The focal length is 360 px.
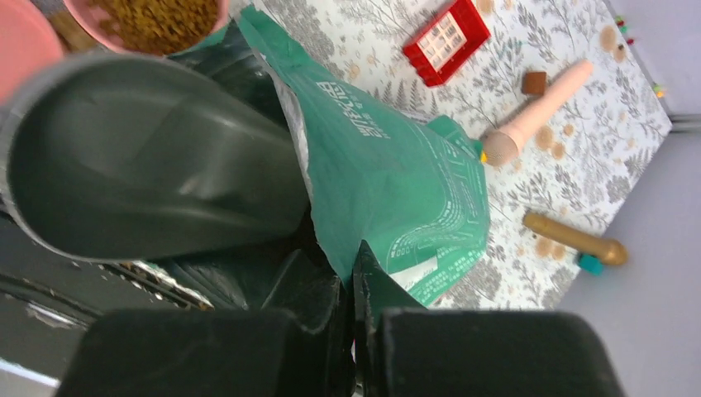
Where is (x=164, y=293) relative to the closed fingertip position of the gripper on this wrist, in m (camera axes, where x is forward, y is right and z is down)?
(0.241, -0.207, 0.081)

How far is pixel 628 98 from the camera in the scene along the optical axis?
62.4 centimetres

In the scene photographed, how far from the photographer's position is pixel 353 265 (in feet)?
0.366

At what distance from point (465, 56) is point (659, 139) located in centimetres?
49.7

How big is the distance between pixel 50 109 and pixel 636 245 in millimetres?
808

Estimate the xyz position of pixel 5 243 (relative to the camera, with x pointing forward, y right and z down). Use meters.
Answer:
(0.330, -0.325, 0.038)

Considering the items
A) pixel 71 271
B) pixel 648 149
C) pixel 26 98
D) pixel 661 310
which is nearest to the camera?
pixel 26 98

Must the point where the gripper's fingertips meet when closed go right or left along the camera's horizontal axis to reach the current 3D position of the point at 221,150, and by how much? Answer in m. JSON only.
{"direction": "left", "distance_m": 0.058}

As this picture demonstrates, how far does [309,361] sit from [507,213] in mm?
569

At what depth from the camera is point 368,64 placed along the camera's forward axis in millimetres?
435

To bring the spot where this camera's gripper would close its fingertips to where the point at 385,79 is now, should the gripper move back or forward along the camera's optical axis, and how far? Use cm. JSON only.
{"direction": "forward", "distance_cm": 29.7}

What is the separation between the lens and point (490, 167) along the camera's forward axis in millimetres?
532

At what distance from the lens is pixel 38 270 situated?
343 millimetres

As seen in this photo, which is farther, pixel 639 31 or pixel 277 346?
pixel 639 31

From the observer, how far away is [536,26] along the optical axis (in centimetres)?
52.2

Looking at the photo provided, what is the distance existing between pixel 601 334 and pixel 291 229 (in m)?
0.637

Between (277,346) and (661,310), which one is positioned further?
(661,310)

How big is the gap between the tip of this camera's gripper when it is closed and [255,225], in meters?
0.064

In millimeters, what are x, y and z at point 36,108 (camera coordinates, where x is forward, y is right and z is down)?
(101, -90, -27)

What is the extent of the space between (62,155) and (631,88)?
79.7 centimetres

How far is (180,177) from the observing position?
0.151 metres

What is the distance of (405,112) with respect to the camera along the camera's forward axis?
0.459 m

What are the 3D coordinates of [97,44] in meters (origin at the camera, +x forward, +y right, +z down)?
(0.310, -0.225, -0.139)

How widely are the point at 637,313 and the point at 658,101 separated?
0.391 meters

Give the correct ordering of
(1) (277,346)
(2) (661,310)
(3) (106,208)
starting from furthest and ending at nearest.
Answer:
(2) (661,310) > (3) (106,208) > (1) (277,346)

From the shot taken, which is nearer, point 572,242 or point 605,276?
point 572,242

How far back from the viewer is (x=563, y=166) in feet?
1.936
